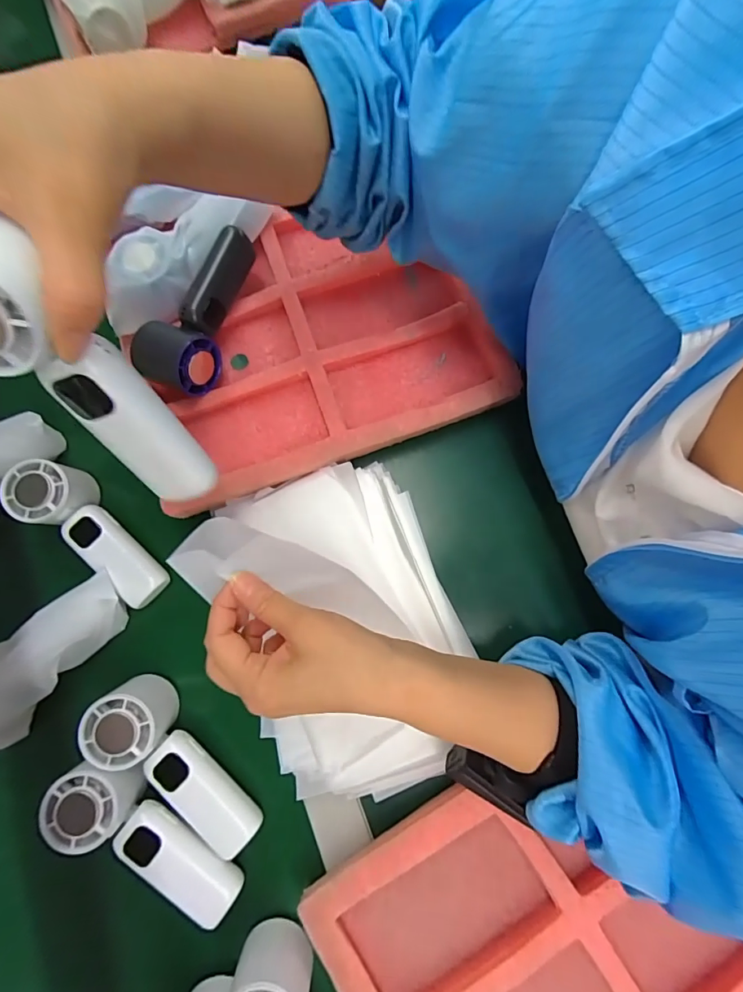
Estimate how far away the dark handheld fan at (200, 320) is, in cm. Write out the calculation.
Endpoints: (252, 241), (139, 373)
True span ~ 15.9 cm
Apparent span = sqrt((252 - 139)**2 + (373 - 241)**2) = 174 px
Focal length ~ 450 px
Depth = focal length * true span / apparent span = 450 * 15.9 / 174 = 41.1 cm
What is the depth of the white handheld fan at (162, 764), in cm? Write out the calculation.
Endpoints: (94, 702), (262, 824)
True span ~ 16.2 cm
Apparent span = sqrt((262 - 94)**2 + (824 - 702)**2) = 208 px
Depth = focal length * true span / apparent span = 450 * 16.2 / 208 = 35.0 cm
